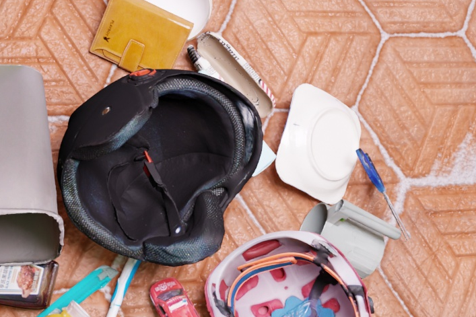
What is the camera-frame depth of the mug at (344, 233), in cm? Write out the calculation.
Edges: (311, 208), (380, 262)
Actual span parallel to the image plane ≈ 13.0 cm
Span in pixels = sqrt((380 - 311)^2 + (262 - 208)^2) = 88 px
Focal length ≈ 620 px
Depth = focal length * actual span / span in pixels = 620 * 13.0 / 88 = 91.6 cm
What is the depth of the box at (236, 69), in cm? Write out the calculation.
Edges: (196, 39), (270, 114)
Actual span parallel to the image plane ≈ 16.3 cm
Span in pixels = sqrt((270 - 196)^2 + (114 - 39)^2) = 105 px
Depth = focal length * actual span / span in pixels = 620 * 16.3 / 105 = 96.2 cm
